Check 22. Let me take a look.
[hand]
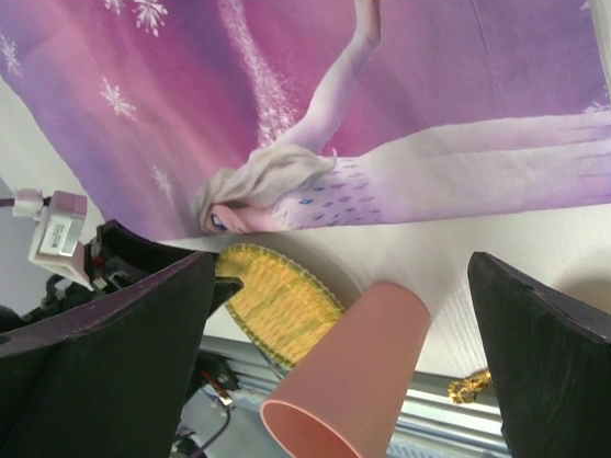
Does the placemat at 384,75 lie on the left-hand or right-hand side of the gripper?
right
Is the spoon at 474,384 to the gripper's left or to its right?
right
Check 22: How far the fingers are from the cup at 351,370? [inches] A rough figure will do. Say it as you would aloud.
six inches
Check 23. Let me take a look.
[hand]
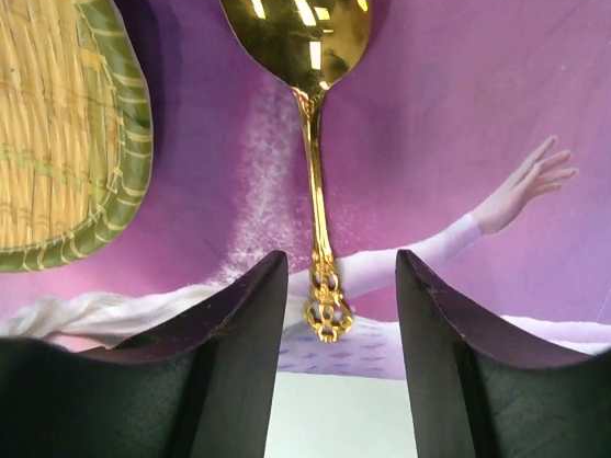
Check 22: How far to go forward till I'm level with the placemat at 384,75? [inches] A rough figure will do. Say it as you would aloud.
five inches
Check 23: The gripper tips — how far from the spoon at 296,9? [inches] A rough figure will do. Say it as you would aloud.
three inches
